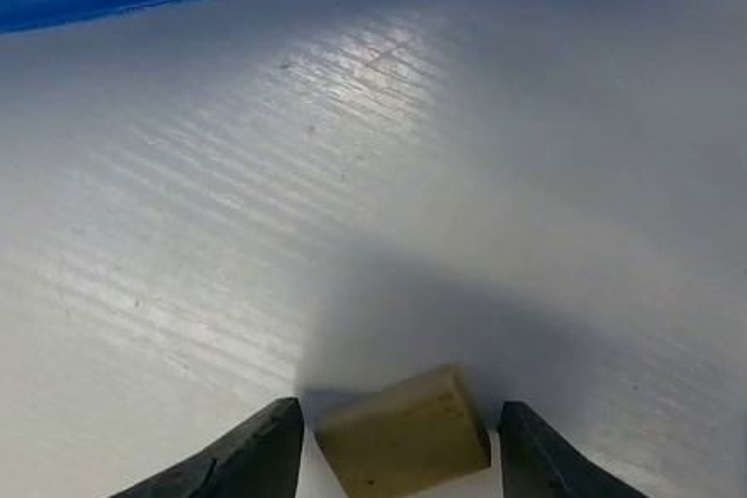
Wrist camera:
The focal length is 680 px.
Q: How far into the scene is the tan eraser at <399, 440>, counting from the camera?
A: about 14.2 centimetres
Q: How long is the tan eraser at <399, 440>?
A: about 3.3 centimetres
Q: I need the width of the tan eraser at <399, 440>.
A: about 2.3 centimetres
